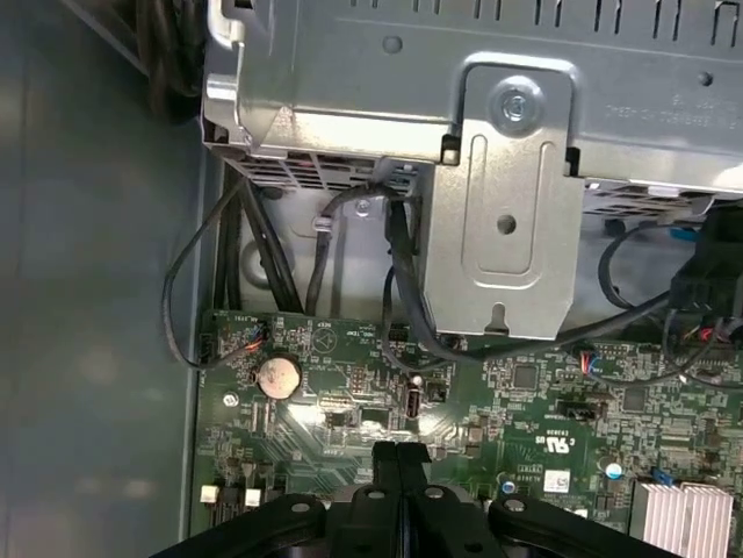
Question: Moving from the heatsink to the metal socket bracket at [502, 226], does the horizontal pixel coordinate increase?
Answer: no

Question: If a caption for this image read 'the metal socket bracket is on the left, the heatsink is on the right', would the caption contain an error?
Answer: no

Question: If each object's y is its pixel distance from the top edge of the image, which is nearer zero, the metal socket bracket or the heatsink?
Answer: the metal socket bracket

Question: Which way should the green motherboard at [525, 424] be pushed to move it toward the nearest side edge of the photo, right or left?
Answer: right

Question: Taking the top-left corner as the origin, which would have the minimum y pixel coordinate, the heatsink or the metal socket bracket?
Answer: the metal socket bracket

